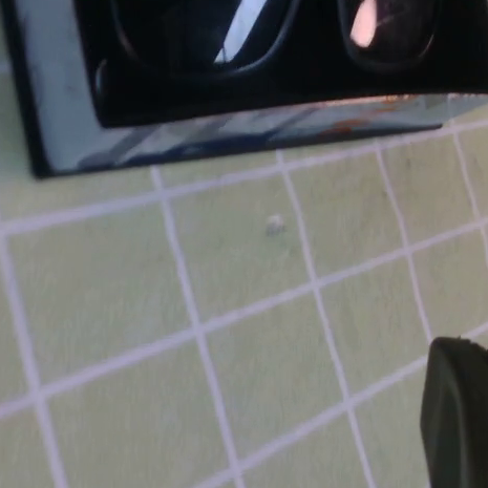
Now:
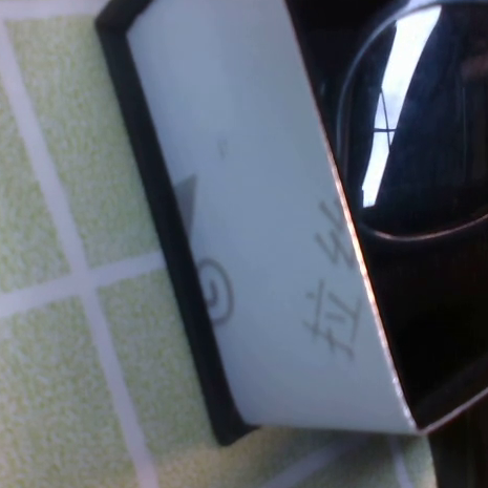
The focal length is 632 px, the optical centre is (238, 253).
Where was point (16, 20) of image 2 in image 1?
out of view
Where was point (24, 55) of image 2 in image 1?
out of view
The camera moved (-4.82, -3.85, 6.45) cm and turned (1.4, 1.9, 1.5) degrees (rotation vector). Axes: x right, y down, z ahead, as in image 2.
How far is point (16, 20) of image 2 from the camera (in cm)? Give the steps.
In image 1: out of view, so can't triangulate
Estimated depth ≈ 9.1 cm
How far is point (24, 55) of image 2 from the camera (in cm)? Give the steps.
In image 1: out of view, so can't triangulate
Estimated depth ≈ 9.1 cm
